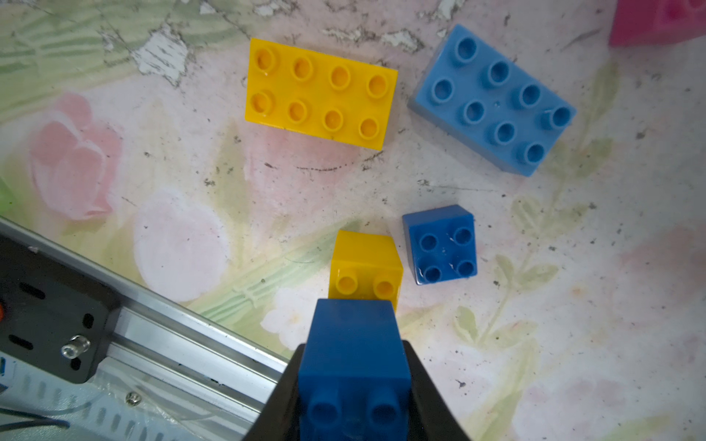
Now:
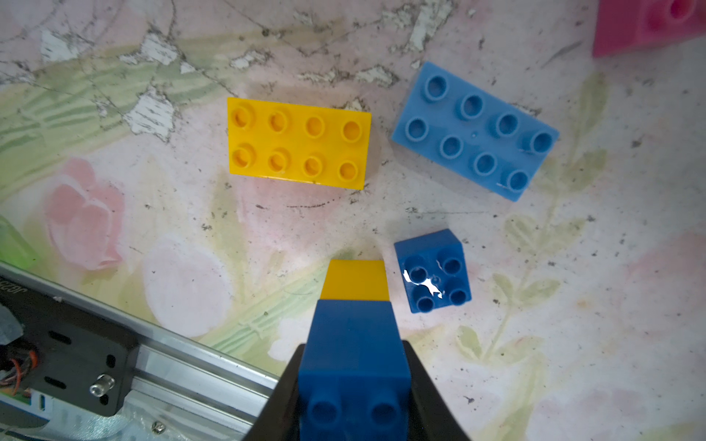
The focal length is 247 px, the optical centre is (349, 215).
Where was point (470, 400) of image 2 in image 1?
[461, 384]
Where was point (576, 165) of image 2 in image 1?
[584, 152]
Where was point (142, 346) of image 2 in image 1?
[124, 309]
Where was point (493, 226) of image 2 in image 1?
[500, 205]
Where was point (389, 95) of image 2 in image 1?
[413, 61]
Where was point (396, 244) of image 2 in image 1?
[405, 216]
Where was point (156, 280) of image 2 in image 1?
[148, 237]
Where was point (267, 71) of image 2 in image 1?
[292, 22]
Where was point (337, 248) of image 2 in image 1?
[345, 216]
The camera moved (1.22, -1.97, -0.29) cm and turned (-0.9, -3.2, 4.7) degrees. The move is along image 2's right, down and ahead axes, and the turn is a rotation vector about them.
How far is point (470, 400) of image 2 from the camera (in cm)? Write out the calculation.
In image 1: (461, 384)
Lens distortion: small, but non-square pixels can throw off triangulation
Estimated depth ≈ 16.9 cm
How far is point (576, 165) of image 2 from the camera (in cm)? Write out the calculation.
In image 1: (584, 152)
Lens distortion: small
Without the rotation = (584, 152) rotated by (0.9, 3.2, -4.7) degrees = (606, 123)
Shift in y = 123 − 165 = -42 px
Pixels from centre = 123 − 215 = -92 px
Depth = (focal length × move down − pixels from centre × move ahead) / shift = (247 × (-1.97) − (-92) × (-0.29)) / (-42) = (-486.59 − 26.68) / (-42) = -513.27 / (-42) = 12.2 cm
